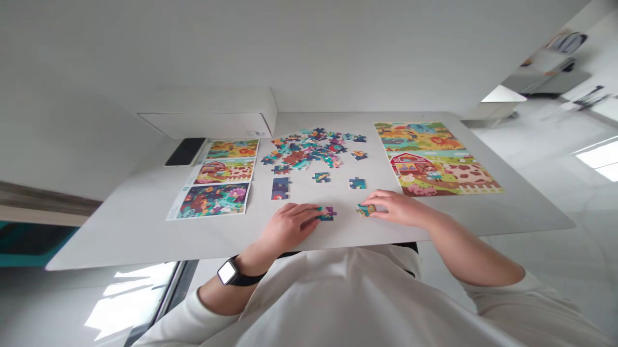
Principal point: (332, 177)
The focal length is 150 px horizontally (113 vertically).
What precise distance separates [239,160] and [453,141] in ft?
2.661

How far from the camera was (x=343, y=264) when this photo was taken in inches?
13.51

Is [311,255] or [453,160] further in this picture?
[453,160]

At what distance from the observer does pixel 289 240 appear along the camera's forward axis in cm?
30.1

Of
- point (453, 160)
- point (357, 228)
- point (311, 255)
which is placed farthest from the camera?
point (453, 160)

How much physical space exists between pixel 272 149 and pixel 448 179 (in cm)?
60.2

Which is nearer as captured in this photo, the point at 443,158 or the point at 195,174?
the point at 195,174

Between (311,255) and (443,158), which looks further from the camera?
(443,158)

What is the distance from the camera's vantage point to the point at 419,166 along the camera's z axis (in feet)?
1.688

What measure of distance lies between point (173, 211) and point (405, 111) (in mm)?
1016

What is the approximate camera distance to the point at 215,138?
1.807 feet

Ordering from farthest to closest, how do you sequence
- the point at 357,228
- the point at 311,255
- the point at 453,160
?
the point at 453,160 → the point at 311,255 → the point at 357,228

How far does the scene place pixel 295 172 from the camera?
477 mm

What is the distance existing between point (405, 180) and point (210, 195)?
0.571 meters

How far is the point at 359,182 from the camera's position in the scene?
463mm

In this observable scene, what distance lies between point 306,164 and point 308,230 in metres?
0.268

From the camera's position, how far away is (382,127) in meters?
0.644

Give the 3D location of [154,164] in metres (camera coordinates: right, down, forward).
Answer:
(-0.558, -0.056, 0.477)

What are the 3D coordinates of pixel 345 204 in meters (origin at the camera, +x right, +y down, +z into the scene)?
(0.037, 0.095, 0.413)

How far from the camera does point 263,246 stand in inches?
11.33

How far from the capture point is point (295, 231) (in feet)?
1.027

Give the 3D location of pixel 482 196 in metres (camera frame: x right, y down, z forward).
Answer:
(0.457, 0.072, 0.461)

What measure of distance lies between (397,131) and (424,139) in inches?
4.43
